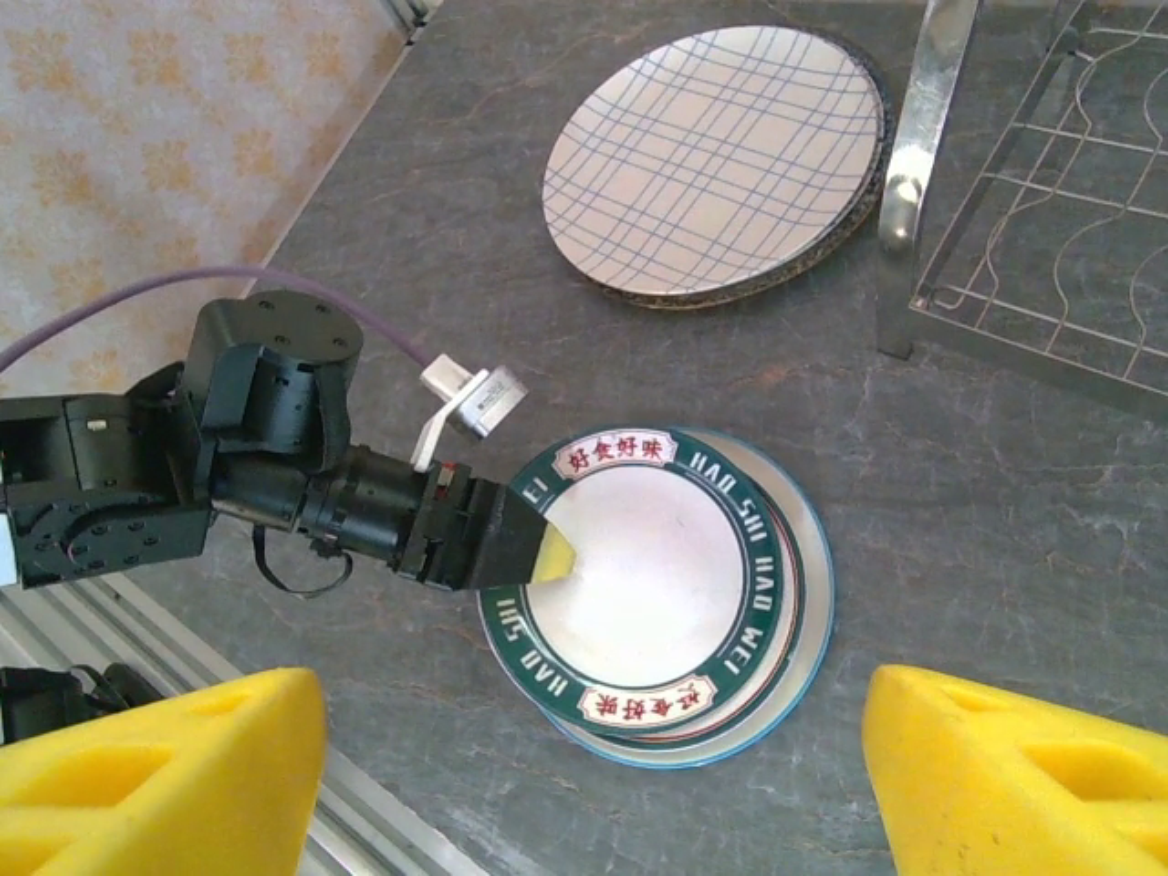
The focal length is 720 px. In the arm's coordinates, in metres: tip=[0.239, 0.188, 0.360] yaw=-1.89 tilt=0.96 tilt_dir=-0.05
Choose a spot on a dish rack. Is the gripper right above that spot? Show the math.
Dish rack: at (1044, 281)
Where the gripper would land: (827, 760)
Error right in the image ≈ 0.157 m
Error up in the image ≈ 0.244 m
Image right, in the arm's axes = (cos(yaw), sin(yaw)) = (cos(-1.89), sin(-1.89)) = (-0.314, -0.949)
Image up, in the arm's axes = (-sin(yaw), cos(yaw)) = (0.949, -0.314)
Move = error right × image right + error up × image up = 0.157 × (-0.314, -0.949) + 0.244 × (0.949, -0.314) = (0.182, -0.226) m
Goal = tip + move = (0.239, 0.188) + (0.182, -0.226) = (0.421, -0.038) m
Distance to move = √(0.182² + (-0.226)²) = 0.290 m
Lined up (within 0.02 m)? 0.290 ≥ 0.02, so no
